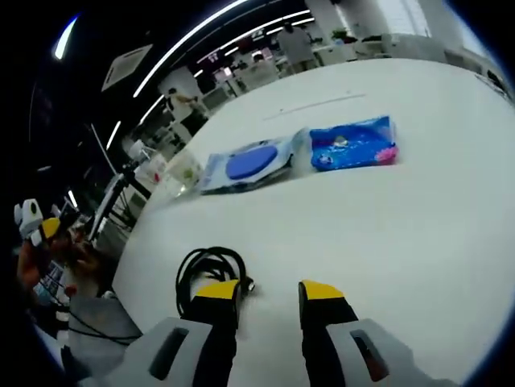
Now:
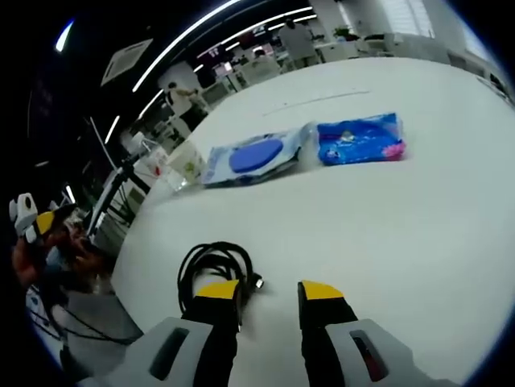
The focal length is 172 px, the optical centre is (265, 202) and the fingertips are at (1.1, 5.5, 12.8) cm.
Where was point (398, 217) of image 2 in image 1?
[390, 220]
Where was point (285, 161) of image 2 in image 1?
[278, 168]
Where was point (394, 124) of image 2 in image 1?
[387, 127]
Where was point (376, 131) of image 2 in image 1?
[369, 135]
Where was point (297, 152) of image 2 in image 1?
[289, 159]
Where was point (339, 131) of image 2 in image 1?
[332, 137]
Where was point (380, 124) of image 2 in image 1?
[373, 128]
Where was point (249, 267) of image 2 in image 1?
[242, 271]
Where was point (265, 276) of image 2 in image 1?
[258, 279]
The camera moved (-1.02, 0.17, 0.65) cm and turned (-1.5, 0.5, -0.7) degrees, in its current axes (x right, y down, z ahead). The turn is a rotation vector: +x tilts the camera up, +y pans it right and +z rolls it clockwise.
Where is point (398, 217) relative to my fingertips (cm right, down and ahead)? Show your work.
Same point in image 1: (390, 220)
Lens distortion: too large to triangulate
Estimated depth ~ 13.5 cm
Right of the camera ~ 13.6 cm
Down from the camera ~ 1.5 cm
Offset = (right, down, depth) - fingertips = (13.6, 1.5, 13.5) - (1.1, 5.5, 12.8) = (12.5, -4.0, 0.7) cm
Would closing now pinch that exact spot? no
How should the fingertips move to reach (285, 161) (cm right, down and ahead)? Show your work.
Same point in image 1: (278, 168)
Lens distortion: small
Corrected for the turn = (278, 168) rotated by (1.5, -0.5, 0.7) degrees = (277, 163)
Disparity in x = 277 - 285 = -8 px, too small to triangulate
Estimated depth ~ 23.5 cm
Right of the camera = (x - centre x) * depth / focal length = (285 - 265) * 23.5 / 172 = 2.7 cm
Down from the camera = (y - centre y) * depth / focal length = (161 - 202) * 23.5 / 172 = -5.6 cm
Offset = (right, down, depth) - fingertips = (2.7, -5.6, 23.5) - (1.1, 5.5, 12.8) = (1.6, -11.1, 10.7) cm
Would closing now pinch that exact spot? no
